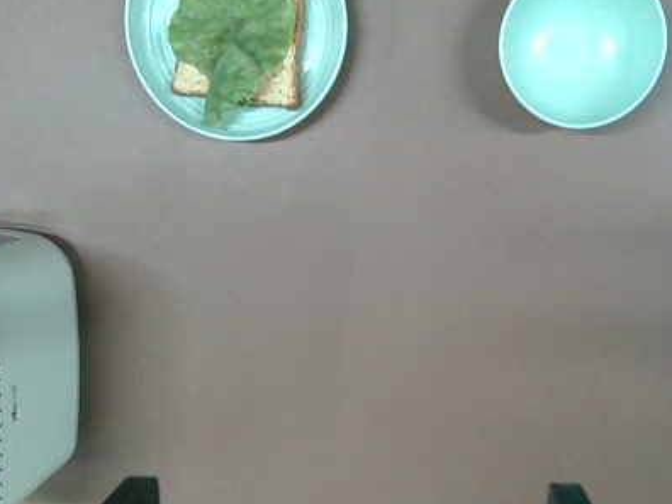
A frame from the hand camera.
what depth is the spot at pixel (459, 180) at
Give it in inches. Just the number.

23.9

Find the real distance, not the image one, between the spot at pixel (499, 403) and the spot at pixel (28, 11). Give it in inches. Just the number.

22.9

What depth does the camera see the spot at pixel (499, 403) at (inches)? Just the number.

24.9

Range to the spot at pixel (50, 455) (inches)? Just the number.

25.1

Distance, the spot at pixel (111, 335) to the spot at pixel (111, 409) (inches)? Just the number.

3.2

The spot at pixel (68, 474) is how far from the camera (inches)? Just the number.

28.3

i need the depth for the spot at pixel (111, 335)
Give it in inches. Just the number.

27.0

